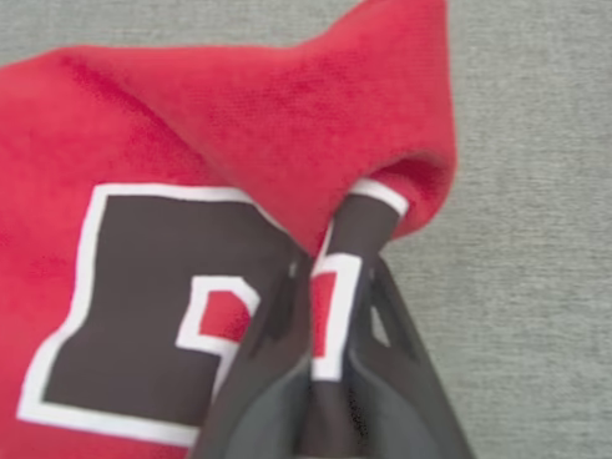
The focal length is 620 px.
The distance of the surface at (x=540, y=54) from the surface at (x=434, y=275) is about 3.2 inches.
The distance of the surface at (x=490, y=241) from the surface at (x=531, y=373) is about 1.3 inches.
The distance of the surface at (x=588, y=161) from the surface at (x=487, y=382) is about 2.7 inches.
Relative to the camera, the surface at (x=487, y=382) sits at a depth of 5.7 inches.
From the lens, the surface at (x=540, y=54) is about 7.4 inches away.
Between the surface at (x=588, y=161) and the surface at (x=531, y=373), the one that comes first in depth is the surface at (x=531, y=373).
